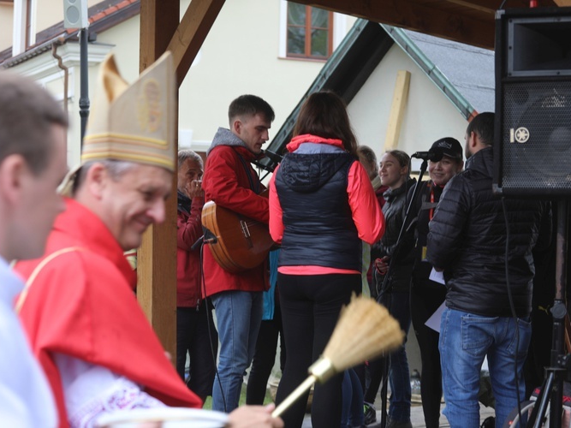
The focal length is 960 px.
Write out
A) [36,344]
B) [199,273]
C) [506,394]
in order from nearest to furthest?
[36,344], [506,394], [199,273]

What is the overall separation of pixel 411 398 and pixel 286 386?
2574 mm

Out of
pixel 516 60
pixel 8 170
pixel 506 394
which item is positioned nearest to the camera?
pixel 8 170

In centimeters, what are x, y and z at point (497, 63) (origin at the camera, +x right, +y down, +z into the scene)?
(88, -63, 401)

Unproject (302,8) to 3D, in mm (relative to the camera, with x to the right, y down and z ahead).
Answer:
(441, -5287, 24799)

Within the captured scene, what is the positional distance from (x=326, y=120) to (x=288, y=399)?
310 cm

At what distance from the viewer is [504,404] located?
4.77 m

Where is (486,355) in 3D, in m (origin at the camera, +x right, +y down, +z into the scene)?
(1.05, 0.74, 5.01)

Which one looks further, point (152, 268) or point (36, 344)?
point (152, 268)

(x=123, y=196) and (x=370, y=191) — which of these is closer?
(x=123, y=196)

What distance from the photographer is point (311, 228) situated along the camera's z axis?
488 cm

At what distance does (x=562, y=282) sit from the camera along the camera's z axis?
4014 millimetres

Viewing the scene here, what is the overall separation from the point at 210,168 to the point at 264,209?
0.40m

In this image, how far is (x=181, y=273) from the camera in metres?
5.91

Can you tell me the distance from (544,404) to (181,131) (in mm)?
19910

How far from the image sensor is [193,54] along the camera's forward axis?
519 centimetres

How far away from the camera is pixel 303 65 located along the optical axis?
25.0m

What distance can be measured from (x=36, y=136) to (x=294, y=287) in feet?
11.8

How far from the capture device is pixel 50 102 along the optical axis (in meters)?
1.42

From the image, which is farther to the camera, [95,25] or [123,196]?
[95,25]

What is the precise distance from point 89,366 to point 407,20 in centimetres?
550

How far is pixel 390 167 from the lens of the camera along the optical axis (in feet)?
22.6

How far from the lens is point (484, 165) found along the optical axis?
4645 mm
